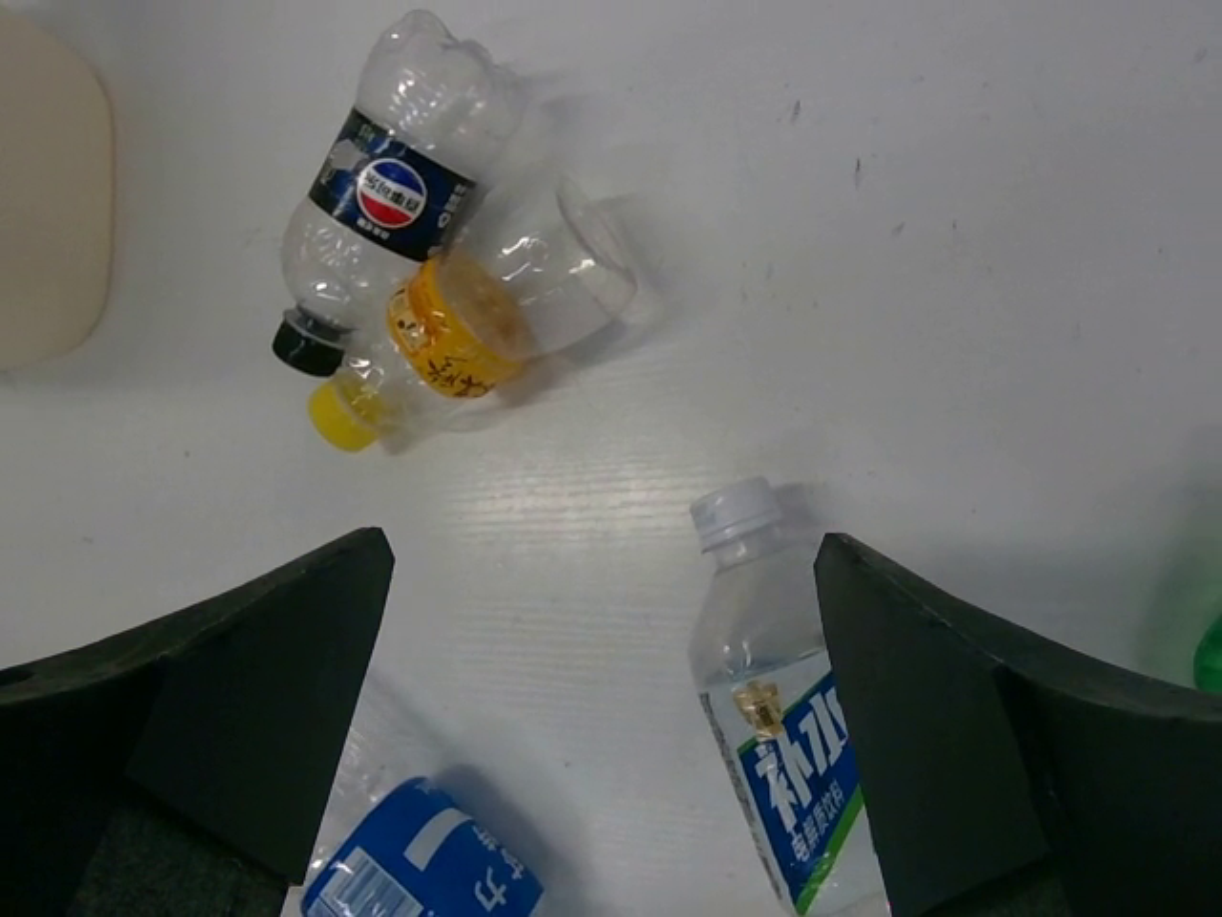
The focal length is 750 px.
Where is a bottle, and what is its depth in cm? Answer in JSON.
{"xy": [434, 115], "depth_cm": 28.8}
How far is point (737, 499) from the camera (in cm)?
25.4
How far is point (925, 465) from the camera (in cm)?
28.1
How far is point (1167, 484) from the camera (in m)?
0.26
